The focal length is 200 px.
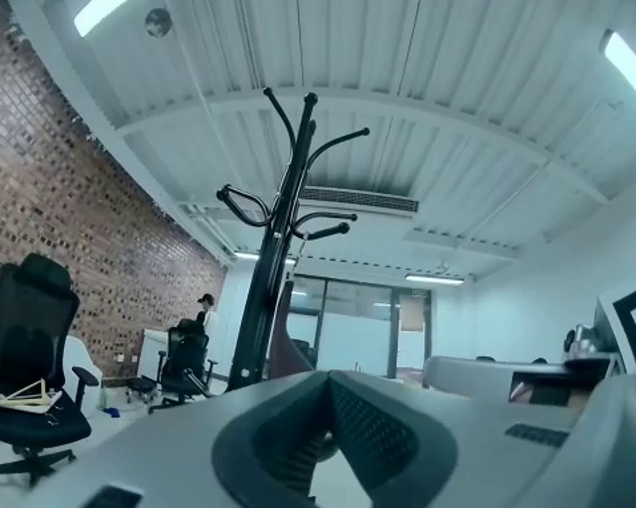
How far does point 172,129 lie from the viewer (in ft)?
8.925

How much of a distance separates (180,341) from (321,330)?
4.265 metres

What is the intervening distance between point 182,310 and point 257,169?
4.136 metres

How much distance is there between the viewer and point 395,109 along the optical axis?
6.496ft

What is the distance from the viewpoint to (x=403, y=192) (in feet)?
11.528

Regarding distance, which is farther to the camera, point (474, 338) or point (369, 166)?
point (474, 338)

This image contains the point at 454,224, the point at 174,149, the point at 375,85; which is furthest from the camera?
the point at 454,224

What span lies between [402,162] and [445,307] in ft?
17.596

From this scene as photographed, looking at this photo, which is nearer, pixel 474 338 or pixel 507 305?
pixel 507 305

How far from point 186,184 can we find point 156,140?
1.171m

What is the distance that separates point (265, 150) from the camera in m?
3.162

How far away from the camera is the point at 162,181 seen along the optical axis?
144.06 inches

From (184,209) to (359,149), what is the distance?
4180mm

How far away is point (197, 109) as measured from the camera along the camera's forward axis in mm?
2211

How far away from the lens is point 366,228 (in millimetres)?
3889

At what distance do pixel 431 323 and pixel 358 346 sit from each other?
2633mm

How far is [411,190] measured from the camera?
3434mm

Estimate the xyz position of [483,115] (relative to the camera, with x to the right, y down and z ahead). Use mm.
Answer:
(2123, -1877, 1908)

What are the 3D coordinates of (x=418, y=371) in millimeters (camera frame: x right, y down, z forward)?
(3297, 3851, 5554)

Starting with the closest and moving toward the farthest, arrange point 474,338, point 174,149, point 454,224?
point 174,149 < point 454,224 < point 474,338

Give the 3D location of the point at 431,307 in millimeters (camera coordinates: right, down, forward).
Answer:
(3967, 1846, 6289)

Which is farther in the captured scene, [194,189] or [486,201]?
[194,189]

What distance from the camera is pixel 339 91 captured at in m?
2.075
